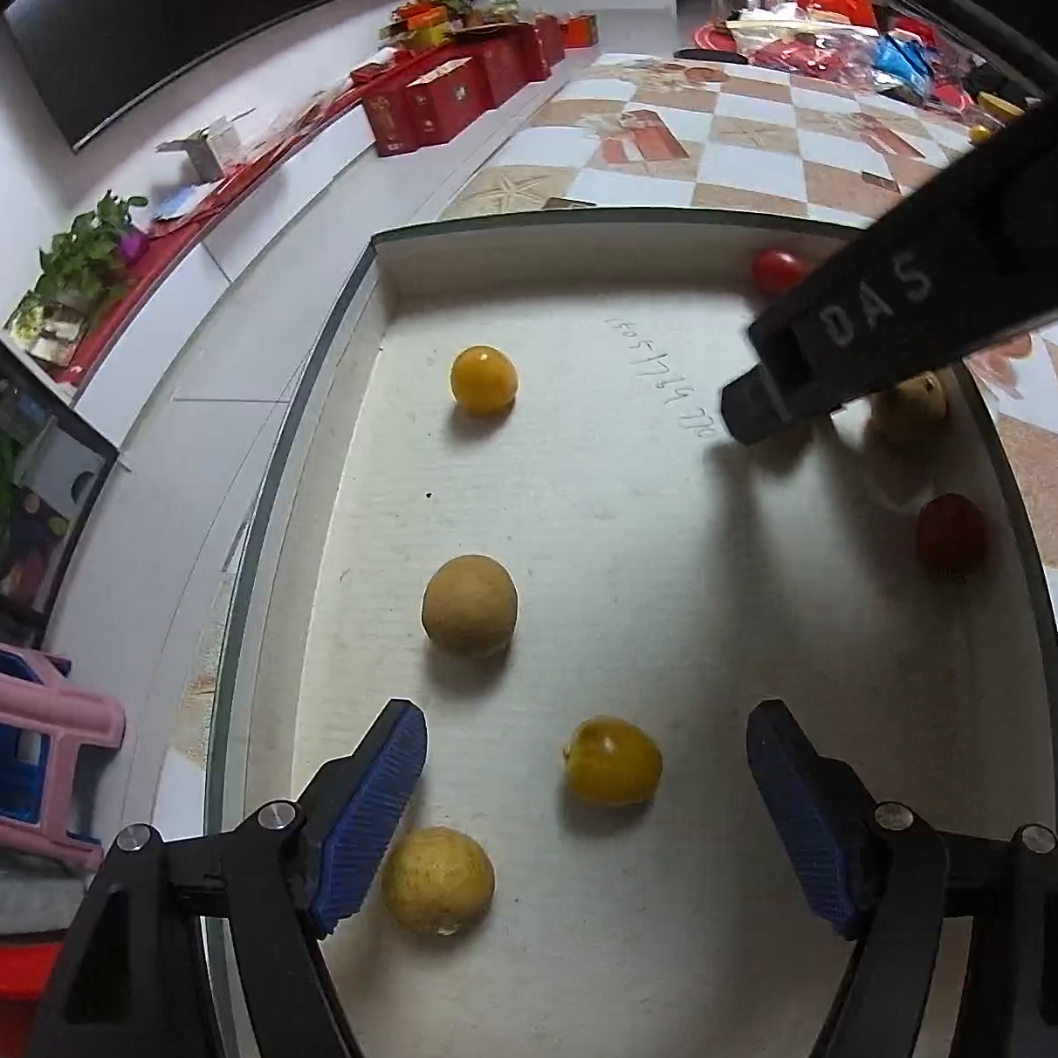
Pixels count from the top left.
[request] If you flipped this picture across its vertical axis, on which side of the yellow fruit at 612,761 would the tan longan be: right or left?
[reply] right
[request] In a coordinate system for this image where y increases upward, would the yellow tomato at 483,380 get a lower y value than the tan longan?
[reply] no
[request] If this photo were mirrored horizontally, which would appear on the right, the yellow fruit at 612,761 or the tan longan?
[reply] the tan longan
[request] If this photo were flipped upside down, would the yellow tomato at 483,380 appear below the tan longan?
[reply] yes
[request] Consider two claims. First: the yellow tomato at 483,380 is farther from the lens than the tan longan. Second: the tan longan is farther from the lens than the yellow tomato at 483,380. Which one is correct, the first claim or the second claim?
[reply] the first claim
